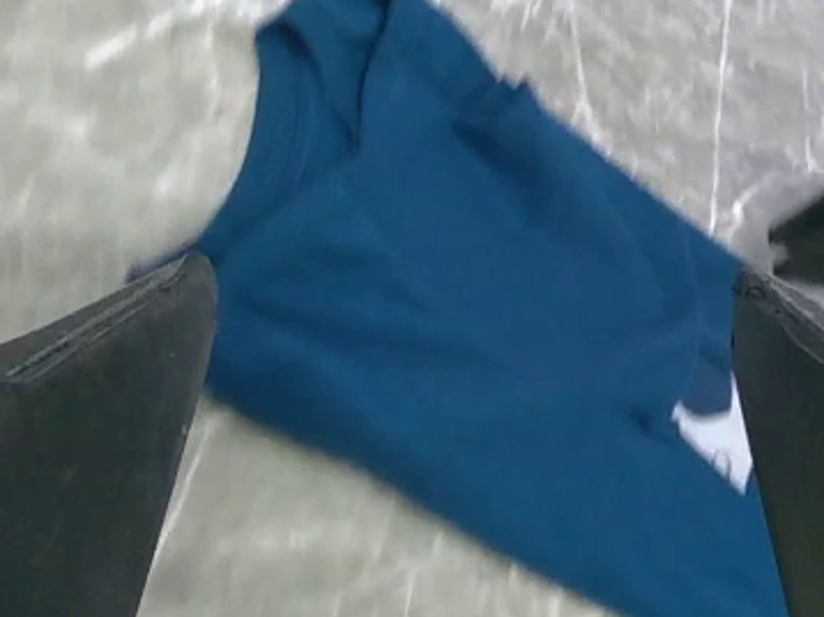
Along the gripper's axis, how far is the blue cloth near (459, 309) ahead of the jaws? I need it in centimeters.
That'd be 12.6 cm.
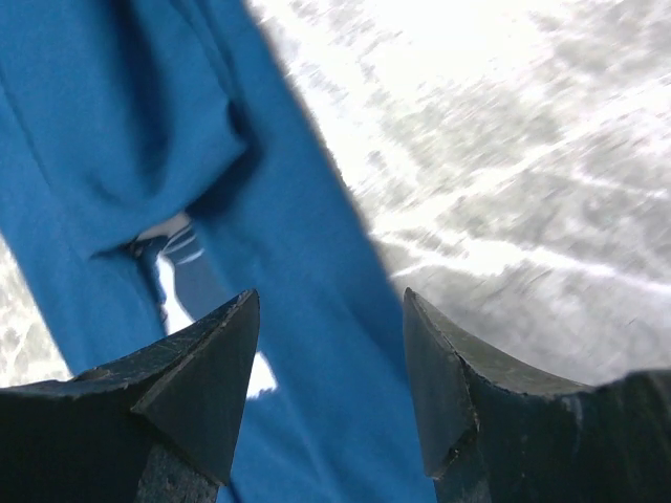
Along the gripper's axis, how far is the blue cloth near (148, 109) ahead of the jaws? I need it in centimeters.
That'd be 8.7 cm.
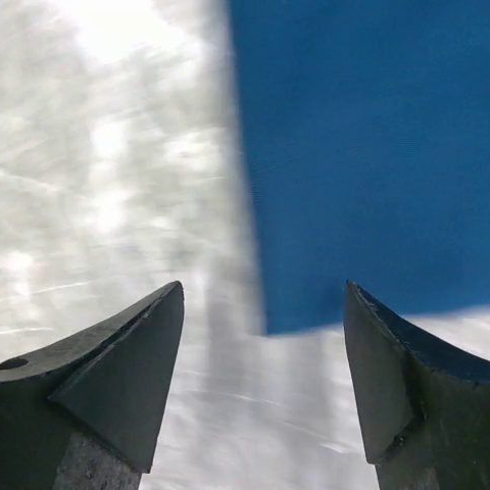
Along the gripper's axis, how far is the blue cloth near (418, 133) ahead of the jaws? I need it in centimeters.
That'd be 5.9 cm.
